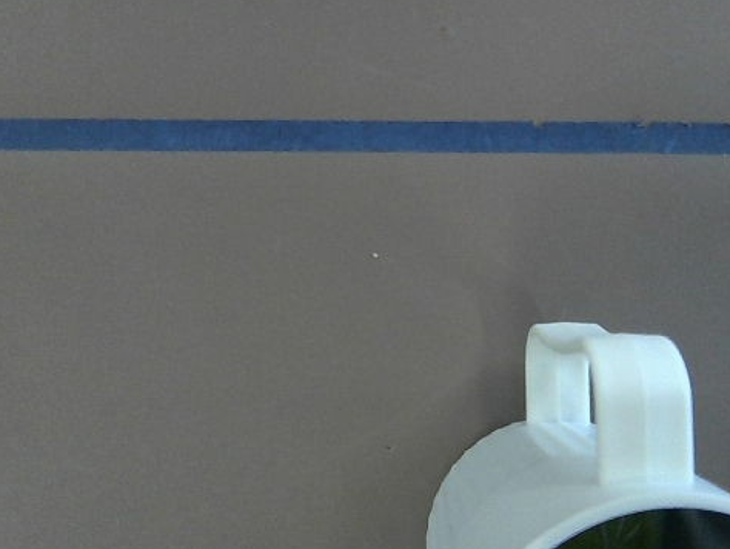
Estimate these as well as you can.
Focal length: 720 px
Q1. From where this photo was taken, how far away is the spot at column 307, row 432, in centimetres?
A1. 22.6

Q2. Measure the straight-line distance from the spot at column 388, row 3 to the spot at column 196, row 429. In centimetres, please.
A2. 14.8

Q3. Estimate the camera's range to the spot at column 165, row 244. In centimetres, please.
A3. 22.9

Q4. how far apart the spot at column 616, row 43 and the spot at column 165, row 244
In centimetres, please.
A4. 15.6

